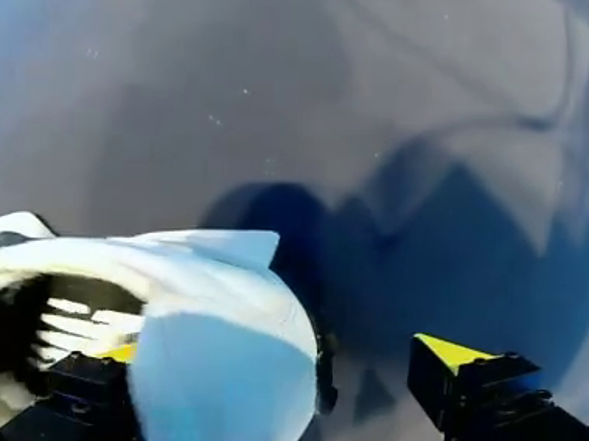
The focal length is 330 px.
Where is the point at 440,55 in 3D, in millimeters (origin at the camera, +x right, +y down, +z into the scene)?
(88, -99, 166)

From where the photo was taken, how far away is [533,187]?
158mm

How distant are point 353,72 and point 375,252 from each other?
9.7 cm

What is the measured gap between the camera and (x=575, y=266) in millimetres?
152

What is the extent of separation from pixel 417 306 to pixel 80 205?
0.625 ft

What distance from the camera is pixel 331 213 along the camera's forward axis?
0.516ft

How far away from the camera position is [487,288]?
0.152m

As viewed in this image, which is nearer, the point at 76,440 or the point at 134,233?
the point at 76,440

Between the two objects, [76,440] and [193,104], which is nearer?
[76,440]

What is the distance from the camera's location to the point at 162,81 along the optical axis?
16.5cm

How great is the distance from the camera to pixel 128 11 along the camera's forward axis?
0.565ft

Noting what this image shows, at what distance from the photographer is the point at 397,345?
0.150 meters

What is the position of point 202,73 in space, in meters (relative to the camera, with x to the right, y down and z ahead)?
(-0.051, -0.082, 0.165)

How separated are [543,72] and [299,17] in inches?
6.89

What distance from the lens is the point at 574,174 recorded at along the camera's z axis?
158 millimetres

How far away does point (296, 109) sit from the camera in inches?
6.40

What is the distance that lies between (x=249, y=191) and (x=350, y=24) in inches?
4.60

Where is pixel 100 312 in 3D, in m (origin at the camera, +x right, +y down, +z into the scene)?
(-0.092, 0.044, 0.133)

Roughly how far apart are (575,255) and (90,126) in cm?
31.3

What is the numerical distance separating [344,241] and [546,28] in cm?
24.3

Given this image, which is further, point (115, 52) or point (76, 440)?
point (115, 52)
